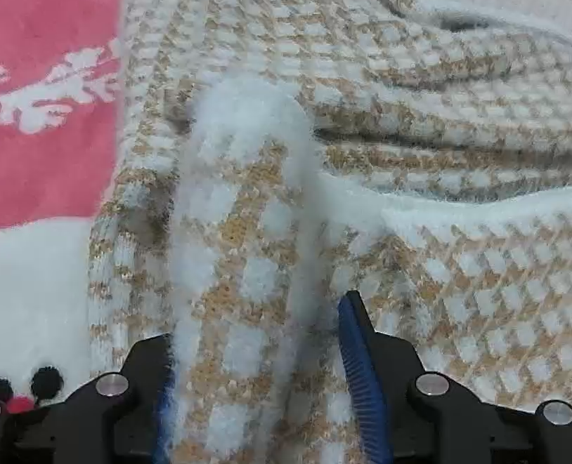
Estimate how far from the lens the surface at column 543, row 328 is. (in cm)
Around 12.0 centimeters
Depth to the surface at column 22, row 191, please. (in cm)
Around 13.6 centimeters
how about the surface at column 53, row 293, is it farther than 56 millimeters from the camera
Yes
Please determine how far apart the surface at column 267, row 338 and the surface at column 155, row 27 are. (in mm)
Around 145 millimeters
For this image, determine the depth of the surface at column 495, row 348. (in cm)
Around 11.7 centimeters
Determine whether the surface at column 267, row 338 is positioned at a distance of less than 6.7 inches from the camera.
Yes
